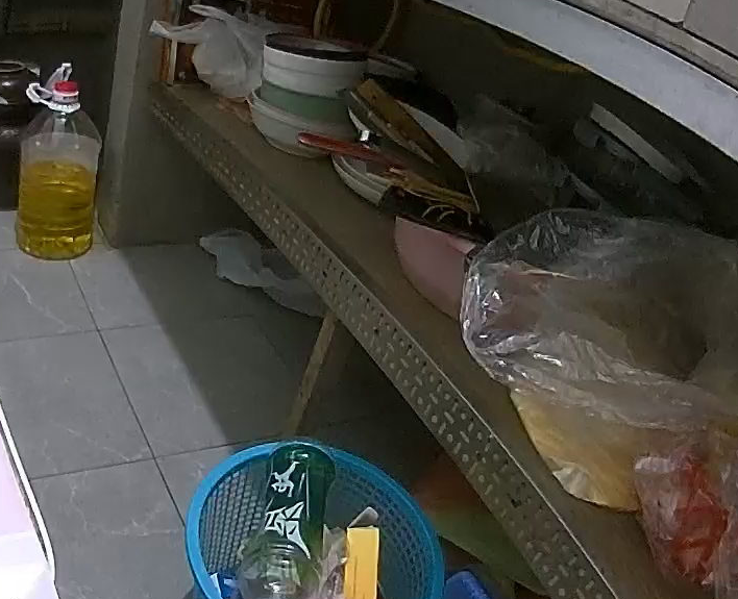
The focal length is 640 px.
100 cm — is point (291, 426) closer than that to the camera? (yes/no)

yes

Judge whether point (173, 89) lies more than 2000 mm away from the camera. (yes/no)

no

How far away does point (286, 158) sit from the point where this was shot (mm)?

around 911 mm

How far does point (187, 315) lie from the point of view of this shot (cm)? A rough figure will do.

around 114 cm

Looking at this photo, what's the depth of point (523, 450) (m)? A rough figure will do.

around 0.53 m

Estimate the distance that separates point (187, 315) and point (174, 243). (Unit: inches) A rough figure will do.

around 10 in

